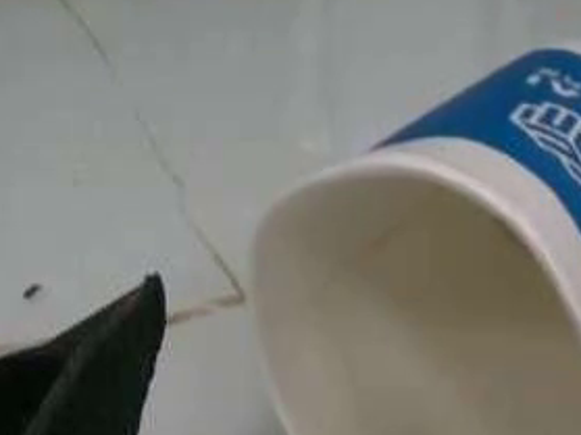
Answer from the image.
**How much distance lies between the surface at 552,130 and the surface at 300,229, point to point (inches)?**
2.5 inches.

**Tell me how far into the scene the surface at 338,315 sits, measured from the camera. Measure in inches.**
6.8 inches.

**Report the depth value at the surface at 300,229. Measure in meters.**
0.164 meters.

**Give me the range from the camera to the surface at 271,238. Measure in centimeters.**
16.2 centimeters.

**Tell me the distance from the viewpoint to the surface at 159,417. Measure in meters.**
0.208 meters.

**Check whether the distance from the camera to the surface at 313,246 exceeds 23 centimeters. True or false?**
False.

